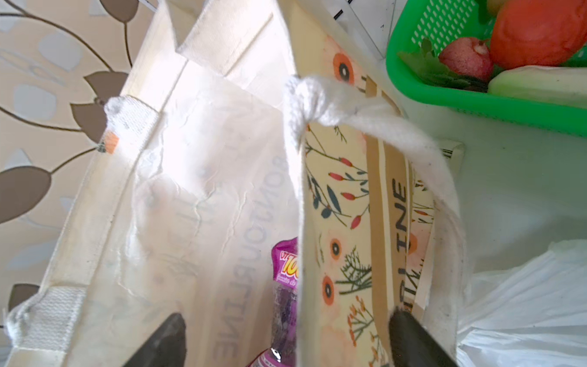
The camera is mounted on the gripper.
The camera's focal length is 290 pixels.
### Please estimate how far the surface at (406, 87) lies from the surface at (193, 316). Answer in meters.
Just about 0.291 meters.

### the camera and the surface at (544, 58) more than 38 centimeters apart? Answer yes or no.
no

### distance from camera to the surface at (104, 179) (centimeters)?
That's 24.3 centimeters.

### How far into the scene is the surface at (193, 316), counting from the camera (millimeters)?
The surface at (193, 316) sits about 283 millimeters away.

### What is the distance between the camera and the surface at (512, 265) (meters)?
It's roughly 0.272 meters from the lens.

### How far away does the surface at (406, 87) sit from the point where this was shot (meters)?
I'd estimate 0.284 meters.

